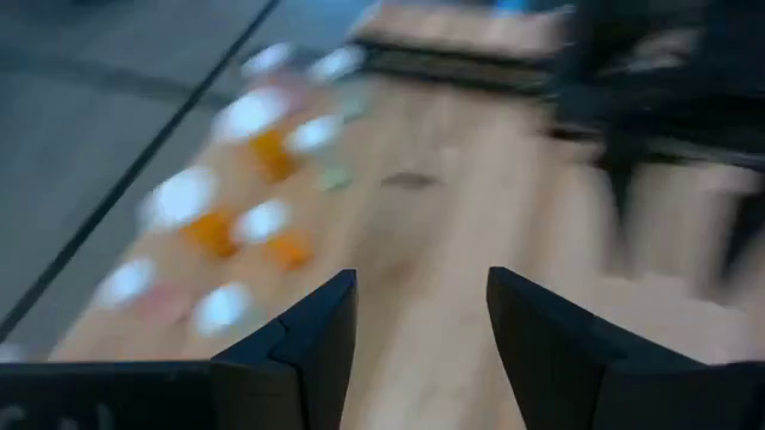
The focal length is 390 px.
Question: Is the target, the small orange white-capped bottle near (179, 209), left or right of where the fingers are? Reply in plain English.
Answer: From what I can see, left.

Question: Along the approach direction, how far must the gripper still advance to reach the small orange white-capped bottle near (179, 209)? Roughly is fine. Reply in plain English.
Answer: 6 inches in the pointing direction.

